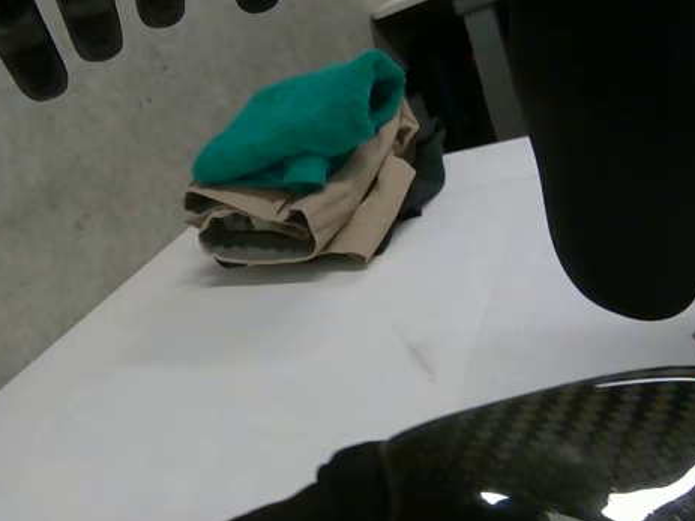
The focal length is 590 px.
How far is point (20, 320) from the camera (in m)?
0.715
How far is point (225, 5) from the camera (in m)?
1.141
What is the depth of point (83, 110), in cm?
83.6
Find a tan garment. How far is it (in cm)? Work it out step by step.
Location: (249, 227)
Edge pixels: (206, 250), (414, 171)
Span in the image = √((414 - 206)² + (250 - 171)²) = 222 px
Physical span ≈ 23.4 cm
Depth = focal length × physical span / span in the image = 590 × 23.4 / 222 = 62.2 cm
